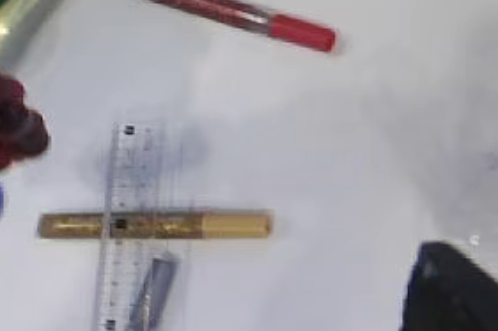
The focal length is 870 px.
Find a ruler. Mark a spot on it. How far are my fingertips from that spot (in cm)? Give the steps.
Where the fingertips would meet: pixel (177, 270), depth ≈ 12.1 cm
Ruler: pixel (137, 140), depth ≈ 47.3 cm
Ahead = object depth − fingertip depth = 47.3 − 12.1 = 35.2 cm
Right of the fingertips ≈ -2.5 cm
Down from the fingertips ≈ 0.3 cm
Distance = √(ahead² + right² + down²) = √(35.2² + (-2.5)² + 0.3²) = 35.3 cm
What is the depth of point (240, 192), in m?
0.443
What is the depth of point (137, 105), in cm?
48.4
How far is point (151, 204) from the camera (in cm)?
45.6
